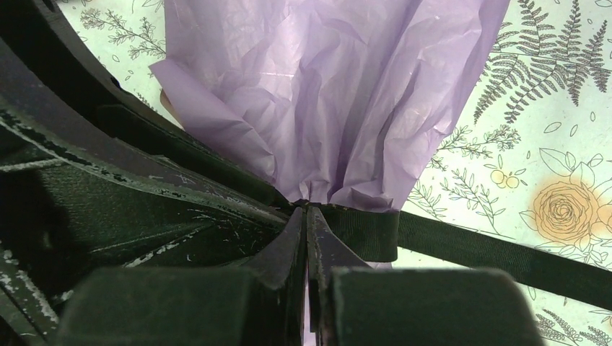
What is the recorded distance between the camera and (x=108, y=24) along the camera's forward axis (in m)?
0.252

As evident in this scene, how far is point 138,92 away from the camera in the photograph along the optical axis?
0.804 feet

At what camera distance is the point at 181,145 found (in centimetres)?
12.0

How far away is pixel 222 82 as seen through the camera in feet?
0.666

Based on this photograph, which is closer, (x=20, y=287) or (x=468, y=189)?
(x=20, y=287)

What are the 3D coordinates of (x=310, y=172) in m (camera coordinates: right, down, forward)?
(0.001, -0.002, 0.182)

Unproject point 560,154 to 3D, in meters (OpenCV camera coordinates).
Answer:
(0.170, -0.015, 0.209)

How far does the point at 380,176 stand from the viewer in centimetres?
16.7

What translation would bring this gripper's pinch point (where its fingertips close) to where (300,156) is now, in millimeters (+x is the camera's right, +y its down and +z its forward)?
(-4, -30, 38)

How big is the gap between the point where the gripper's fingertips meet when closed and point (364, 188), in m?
0.037

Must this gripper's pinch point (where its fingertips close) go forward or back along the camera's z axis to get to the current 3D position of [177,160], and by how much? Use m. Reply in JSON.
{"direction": "back", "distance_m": 0.028}

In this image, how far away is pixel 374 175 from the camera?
169mm

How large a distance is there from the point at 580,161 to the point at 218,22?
0.855 ft

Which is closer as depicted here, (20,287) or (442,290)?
(442,290)

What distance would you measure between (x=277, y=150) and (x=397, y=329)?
0.545ft

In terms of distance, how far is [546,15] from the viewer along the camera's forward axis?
21.5cm

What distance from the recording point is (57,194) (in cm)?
8.3

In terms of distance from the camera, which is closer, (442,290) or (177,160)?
(442,290)

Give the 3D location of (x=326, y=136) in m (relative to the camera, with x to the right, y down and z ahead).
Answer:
(0.010, -0.023, 0.180)

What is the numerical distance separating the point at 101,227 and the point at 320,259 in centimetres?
6.6

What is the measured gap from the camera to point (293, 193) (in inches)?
7.27

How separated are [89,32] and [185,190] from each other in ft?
0.805

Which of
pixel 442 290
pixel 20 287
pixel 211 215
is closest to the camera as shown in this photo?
pixel 442 290

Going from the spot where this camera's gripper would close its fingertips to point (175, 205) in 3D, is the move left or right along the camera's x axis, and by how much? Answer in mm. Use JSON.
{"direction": "left", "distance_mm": 42}

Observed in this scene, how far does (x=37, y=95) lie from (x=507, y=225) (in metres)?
0.247

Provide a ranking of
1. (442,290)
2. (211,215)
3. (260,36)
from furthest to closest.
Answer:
1. (260,36)
2. (211,215)
3. (442,290)

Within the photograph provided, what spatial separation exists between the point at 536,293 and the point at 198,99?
9.87 inches
